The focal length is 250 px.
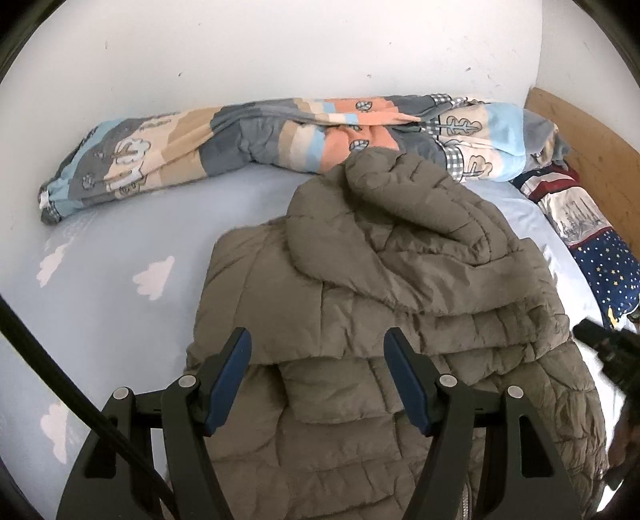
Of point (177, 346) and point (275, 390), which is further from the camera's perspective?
point (177, 346)

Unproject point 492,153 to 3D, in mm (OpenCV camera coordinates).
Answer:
(444, -292, 465)

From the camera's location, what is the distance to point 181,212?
42.2 centimetres

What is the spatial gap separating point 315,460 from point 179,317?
22.9 centimetres

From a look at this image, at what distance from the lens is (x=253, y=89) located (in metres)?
0.72

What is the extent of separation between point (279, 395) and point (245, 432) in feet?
0.15

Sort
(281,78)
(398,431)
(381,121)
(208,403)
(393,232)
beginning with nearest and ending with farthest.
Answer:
(208,403) < (398,431) < (393,232) < (381,121) < (281,78)

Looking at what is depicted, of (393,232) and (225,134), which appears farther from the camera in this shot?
(225,134)

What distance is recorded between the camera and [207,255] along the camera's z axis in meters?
0.34

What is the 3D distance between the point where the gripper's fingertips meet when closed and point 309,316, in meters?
0.06

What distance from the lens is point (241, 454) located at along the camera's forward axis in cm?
14.7

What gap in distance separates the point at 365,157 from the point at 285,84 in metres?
0.73

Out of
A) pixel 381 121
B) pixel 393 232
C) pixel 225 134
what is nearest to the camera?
pixel 393 232

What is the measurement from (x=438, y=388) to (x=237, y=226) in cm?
38.7

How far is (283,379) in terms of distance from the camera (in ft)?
0.58

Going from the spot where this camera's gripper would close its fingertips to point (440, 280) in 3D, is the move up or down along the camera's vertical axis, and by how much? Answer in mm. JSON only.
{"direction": "up", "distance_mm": 23}

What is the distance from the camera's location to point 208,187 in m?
0.48

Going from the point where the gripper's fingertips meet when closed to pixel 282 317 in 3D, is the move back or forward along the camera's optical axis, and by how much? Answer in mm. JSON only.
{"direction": "forward", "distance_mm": 59}

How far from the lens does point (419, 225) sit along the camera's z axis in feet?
0.77

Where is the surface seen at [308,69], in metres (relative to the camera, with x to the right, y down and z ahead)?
(-0.038, -0.723, 0.686)

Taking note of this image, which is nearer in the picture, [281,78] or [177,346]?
[177,346]

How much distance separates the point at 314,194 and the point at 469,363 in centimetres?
24.3

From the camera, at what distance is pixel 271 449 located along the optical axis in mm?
155

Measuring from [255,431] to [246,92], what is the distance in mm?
1000

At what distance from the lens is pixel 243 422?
0.545 feet

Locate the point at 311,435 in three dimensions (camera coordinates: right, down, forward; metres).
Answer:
(-0.005, 0.131, 0.161)

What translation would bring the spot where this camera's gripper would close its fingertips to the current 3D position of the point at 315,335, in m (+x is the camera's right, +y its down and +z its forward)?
(-0.002, 0.016, 0.051)
